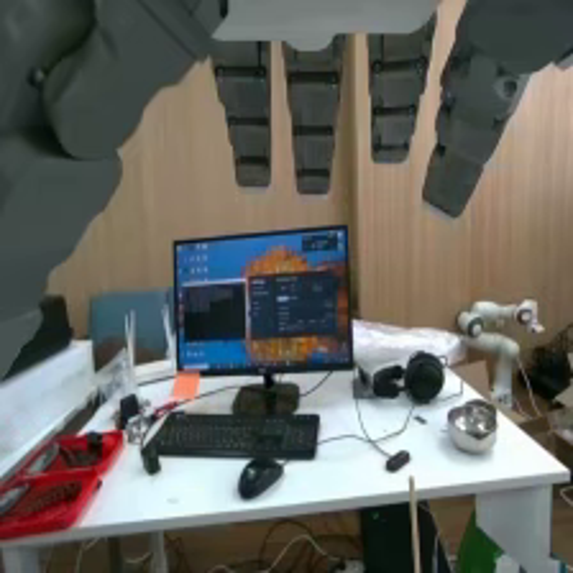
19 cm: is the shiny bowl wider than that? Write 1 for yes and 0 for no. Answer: 0
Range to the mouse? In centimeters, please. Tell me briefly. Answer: Approximately 73.7 cm.
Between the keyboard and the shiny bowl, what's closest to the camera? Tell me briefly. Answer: Looks like the shiny bowl.
